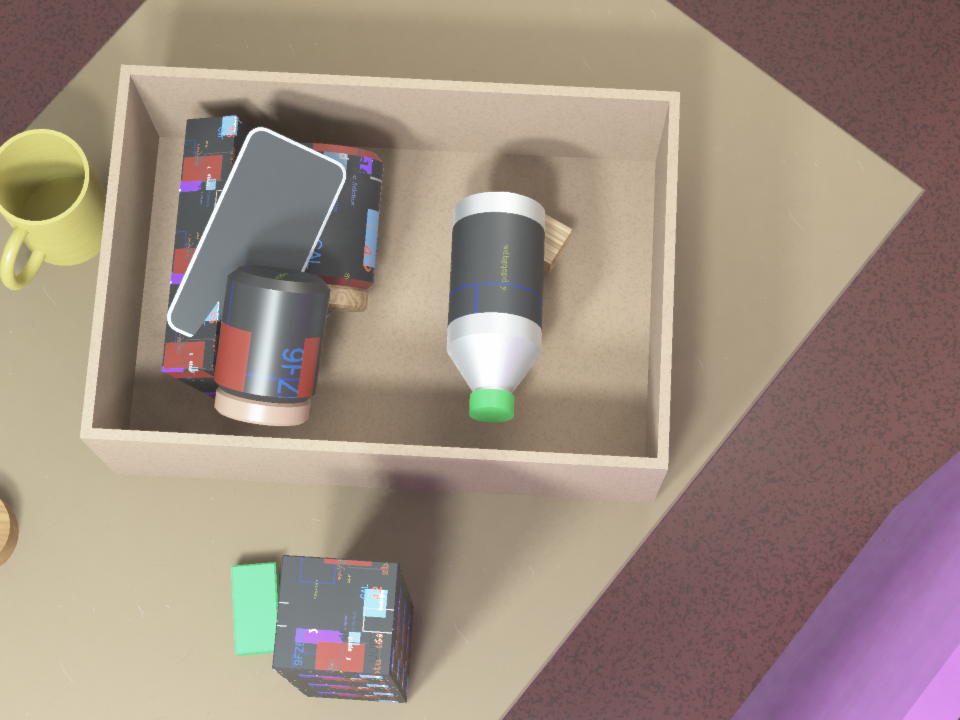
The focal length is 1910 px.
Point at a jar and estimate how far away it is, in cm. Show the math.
Position in the image: (270, 345)
Opposite edges: (259, 423), (281, 268)
Apparent size = √((281 - 259)² + (423 - 268)²) = 157 px
Real size ≈ 10.1 cm
Depth = focal length × real size / apparent size = 1910 × 10.1 / 157 = 122.9 cm
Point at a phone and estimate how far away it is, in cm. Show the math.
Position in the image: (258, 221)
Opposite edges: (208, 223), (305, 268)
Apparent size = √((305 - 208)² + (268 - 223)²) = 107 px
Real size ≈ 7.1 cm
Depth = focal length × real size / apparent size = 1910 × 7.1 / 107 = 126.7 cm
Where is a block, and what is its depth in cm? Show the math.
Position in the image: (255, 607)
Opposite edges: (254, 564), (258, 654)
Apparent size = √((258 - 254)² + (654 - 564)²) = 90 px
Real size ≈ 6.1 cm
Depth = focal length × real size / apparent size = 1910 × 6.1 / 90 = 129.5 cm
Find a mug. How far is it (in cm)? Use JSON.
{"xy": [46, 193], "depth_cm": 140.2}
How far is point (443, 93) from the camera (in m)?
1.302
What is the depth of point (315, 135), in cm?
139.3
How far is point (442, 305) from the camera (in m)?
1.379
